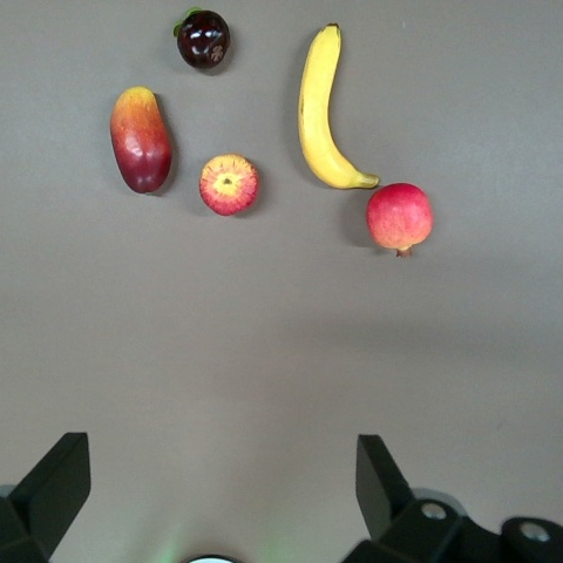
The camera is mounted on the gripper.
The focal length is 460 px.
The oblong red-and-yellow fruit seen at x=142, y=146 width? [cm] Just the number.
6.4

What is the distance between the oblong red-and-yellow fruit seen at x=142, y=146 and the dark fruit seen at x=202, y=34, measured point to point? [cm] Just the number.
13.9

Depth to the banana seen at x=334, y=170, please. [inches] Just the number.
21.3

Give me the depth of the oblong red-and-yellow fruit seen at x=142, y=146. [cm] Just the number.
52.2

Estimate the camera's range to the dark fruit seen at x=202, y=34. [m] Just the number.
0.500

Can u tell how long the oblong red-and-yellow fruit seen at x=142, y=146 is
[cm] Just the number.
11.6

